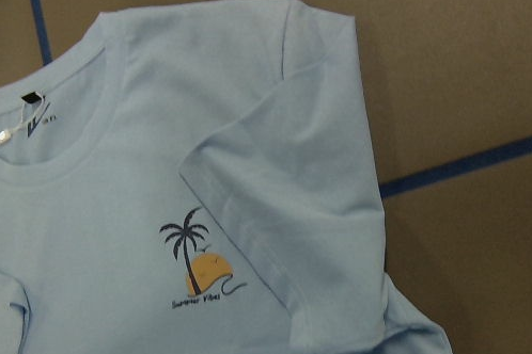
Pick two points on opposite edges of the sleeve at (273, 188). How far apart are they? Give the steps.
Actual size ≈ 12.5 cm
Opposite edges: (200, 199), (374, 173)
Apparent size = √((374 − 200)² + (199 − 173)²) = 176 px
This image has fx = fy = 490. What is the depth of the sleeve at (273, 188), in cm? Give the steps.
Distance = focal length × actual size / apparent size = 490 × 12.5 / 176 = 34.8 cm
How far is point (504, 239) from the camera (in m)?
0.298
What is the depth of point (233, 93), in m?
0.358
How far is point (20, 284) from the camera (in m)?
0.414
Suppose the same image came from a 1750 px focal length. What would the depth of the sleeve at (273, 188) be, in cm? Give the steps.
Distance = focal length × actual size / apparent size = 1750 × 12.5 / 176 = 124.3 cm
